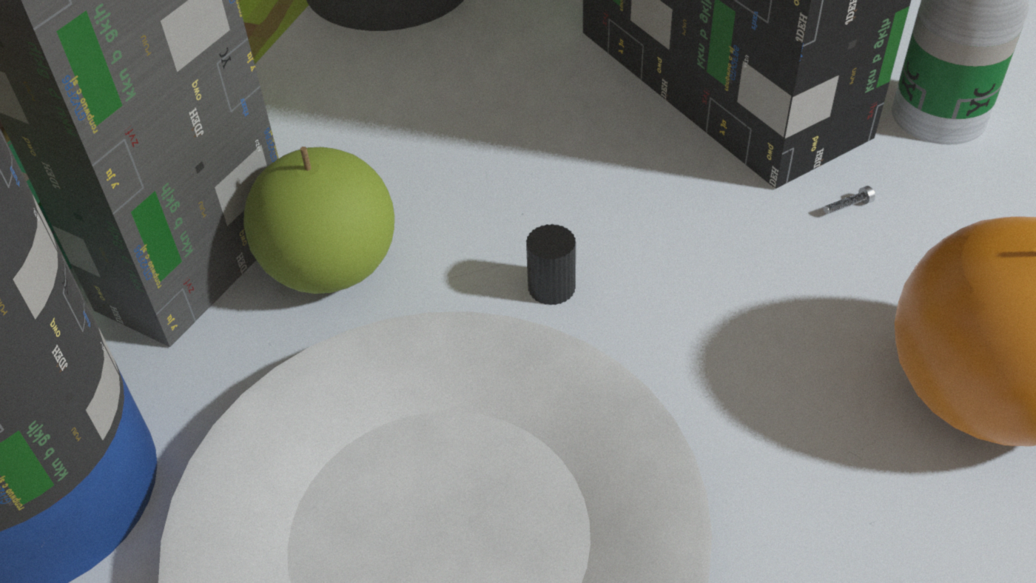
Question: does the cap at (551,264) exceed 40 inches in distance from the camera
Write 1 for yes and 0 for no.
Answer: 0

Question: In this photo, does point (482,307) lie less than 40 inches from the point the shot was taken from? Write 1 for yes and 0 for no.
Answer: 1

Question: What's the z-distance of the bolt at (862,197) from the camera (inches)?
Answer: 18.6

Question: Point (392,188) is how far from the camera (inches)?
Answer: 19.4

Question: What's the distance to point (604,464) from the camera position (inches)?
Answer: 14.9

